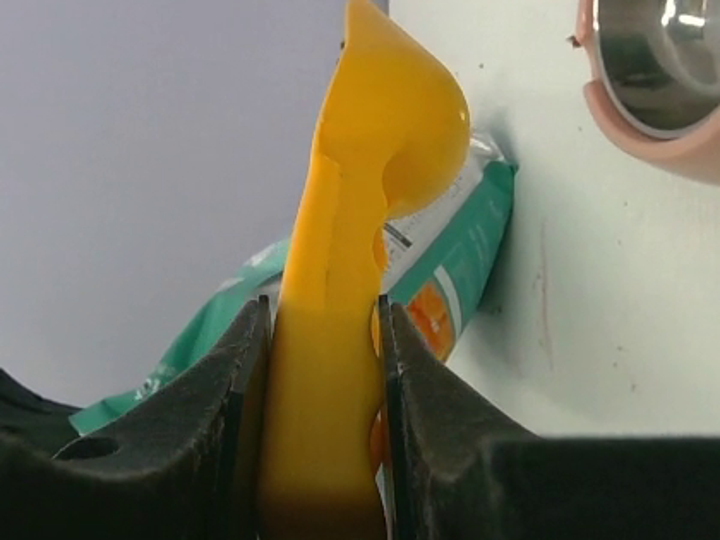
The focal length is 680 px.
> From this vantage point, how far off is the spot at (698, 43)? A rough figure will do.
Approximately 0.32 meters.
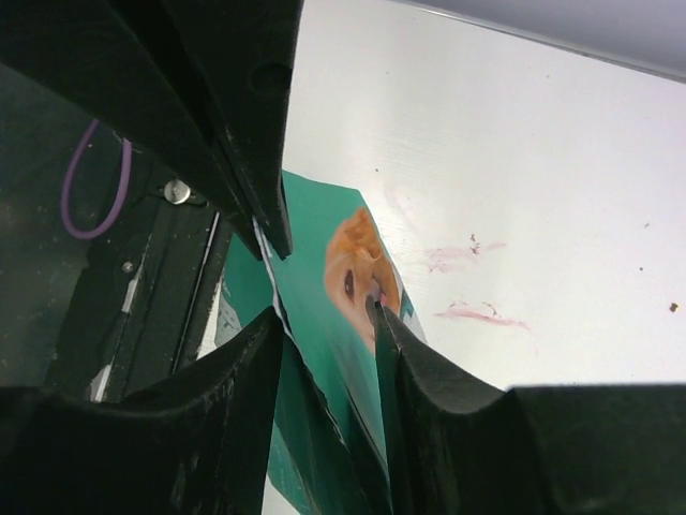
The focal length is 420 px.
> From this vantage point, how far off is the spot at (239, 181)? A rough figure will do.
Approximately 0.11 meters.
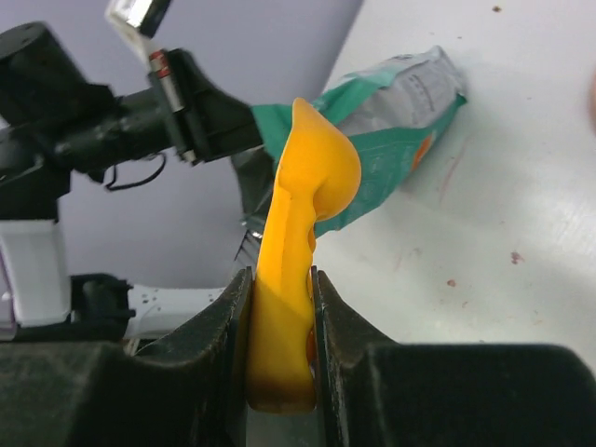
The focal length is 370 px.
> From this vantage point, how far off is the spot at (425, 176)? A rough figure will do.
Approximately 0.59 meters.
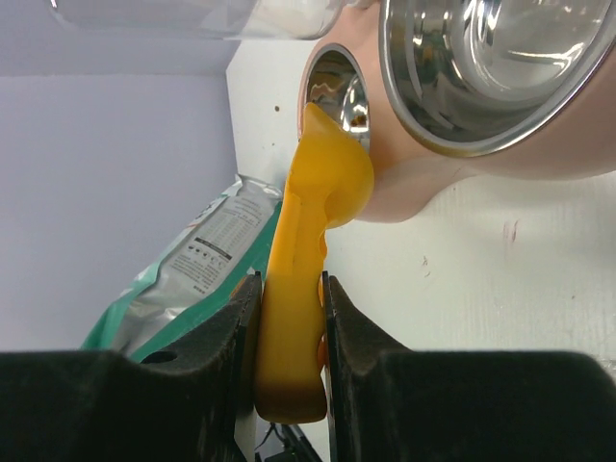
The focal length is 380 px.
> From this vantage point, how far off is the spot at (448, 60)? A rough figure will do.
Approximately 0.20 meters.
